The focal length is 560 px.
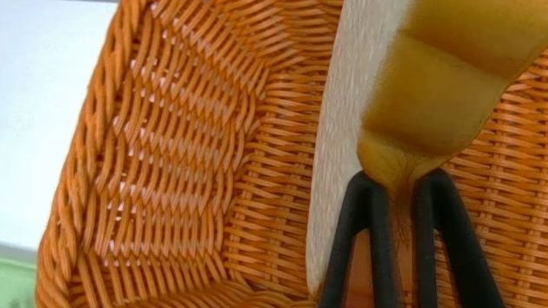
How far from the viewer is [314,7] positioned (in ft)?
0.92

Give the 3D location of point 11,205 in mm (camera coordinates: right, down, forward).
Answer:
(-153, 31, 350)

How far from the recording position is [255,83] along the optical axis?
12.20 inches

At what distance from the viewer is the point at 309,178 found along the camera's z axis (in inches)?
11.43

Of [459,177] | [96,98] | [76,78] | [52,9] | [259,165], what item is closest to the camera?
[96,98]

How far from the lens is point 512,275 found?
24.0cm

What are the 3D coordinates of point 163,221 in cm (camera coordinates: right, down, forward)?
(-5.0, 3.1, 26.5)

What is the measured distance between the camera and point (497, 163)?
0.26 m

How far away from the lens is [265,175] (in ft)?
0.98

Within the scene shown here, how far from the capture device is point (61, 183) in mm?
237

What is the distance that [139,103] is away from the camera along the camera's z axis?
25.5 centimetres

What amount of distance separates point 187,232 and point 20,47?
0.20 m

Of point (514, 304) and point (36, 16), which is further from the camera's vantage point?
point (36, 16)

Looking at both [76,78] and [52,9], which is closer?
[76,78]

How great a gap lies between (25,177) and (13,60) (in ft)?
0.28

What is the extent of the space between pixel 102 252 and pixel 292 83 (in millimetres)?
134

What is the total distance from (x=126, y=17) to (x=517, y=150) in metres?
0.19

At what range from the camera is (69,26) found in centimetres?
38.3

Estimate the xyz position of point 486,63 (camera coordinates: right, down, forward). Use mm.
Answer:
(32, -14, 82)

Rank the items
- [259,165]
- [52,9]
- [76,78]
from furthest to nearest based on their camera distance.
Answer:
[52,9], [76,78], [259,165]

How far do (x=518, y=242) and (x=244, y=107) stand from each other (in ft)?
0.51

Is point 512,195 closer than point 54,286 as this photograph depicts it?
No

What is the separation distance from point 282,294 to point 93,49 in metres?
0.20
